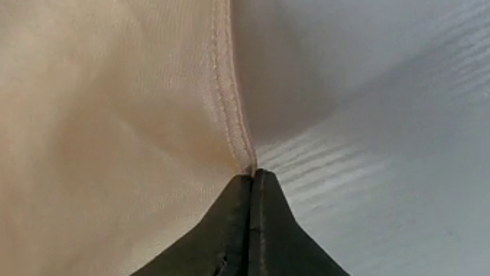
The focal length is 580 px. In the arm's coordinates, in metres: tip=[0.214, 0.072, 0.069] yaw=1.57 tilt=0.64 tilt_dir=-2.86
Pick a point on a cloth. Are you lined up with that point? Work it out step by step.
Cloth: pixel (34, 124)
Spot straight below the gripper: (287, 135)
Offset right in the image ≈ -0.088 m
Offset up in the image ≈ 0.003 m
Image right, in the arm's axes = (cos(yaw), sin(yaw)) = (cos(1.57), sin(1.57)) = (0.001, 1.000)
Image up, in the arm's axes = (-sin(yaw), cos(yaw)) = (-1.000, 0.001)
Move = offset right * image right + offset up * image up = -0.088 * (0.001, 1.000) + 0.003 * (-1.000, 0.001) = (-0.003, -0.088) m
New position = tip + move = (0.214, 0.072) + (-0.003, -0.088) = (0.211, -0.016) m
Length of the move = sqrt((-0.003)^2 + (-0.088)^2) = 0.088 m
Lined up (within 0.02 m)? 0.088 >= 0.02, so no
